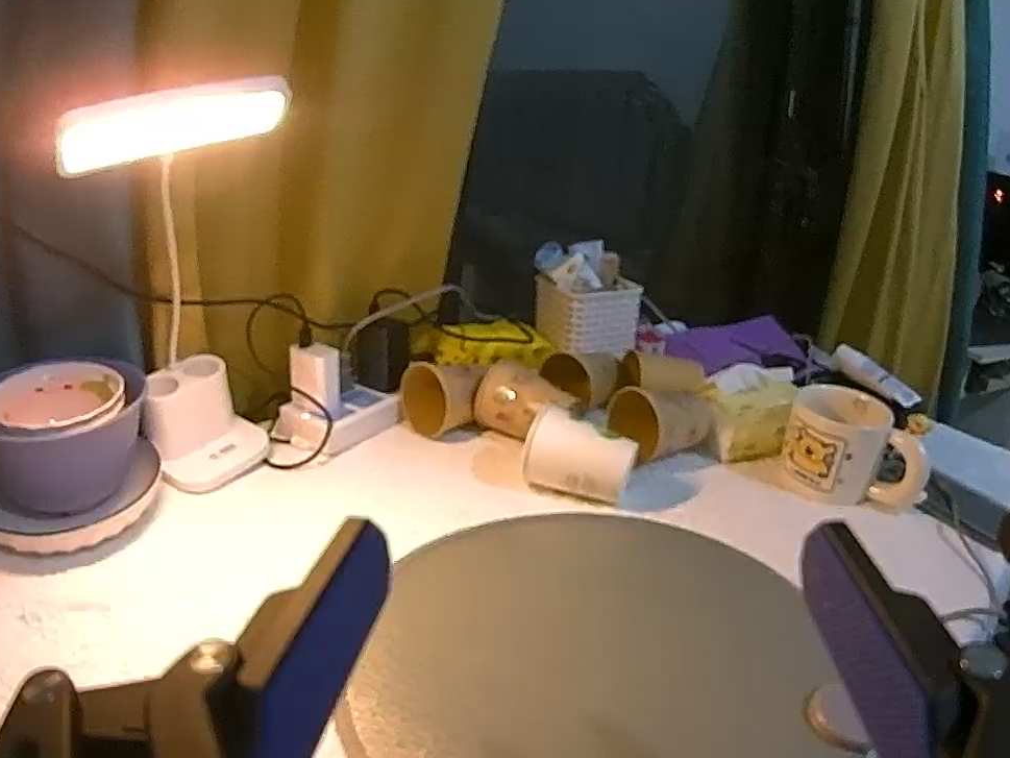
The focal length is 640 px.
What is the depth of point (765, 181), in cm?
126.1
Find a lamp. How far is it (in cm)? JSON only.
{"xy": [127, 130], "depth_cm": 27.1}
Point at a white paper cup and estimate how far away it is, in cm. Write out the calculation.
Position in the image: (568, 455)
Edges: (526, 438), (626, 481)
Size in the image = √((626 − 526)² + (481 − 438)²) = 109 px
Real size ≈ 8.6 cm
Distance from the camera = focal length × real size / size in the image = 640 × 8.6 / 109 = 50.5 cm
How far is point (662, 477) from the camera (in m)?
0.571
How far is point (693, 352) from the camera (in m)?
0.786
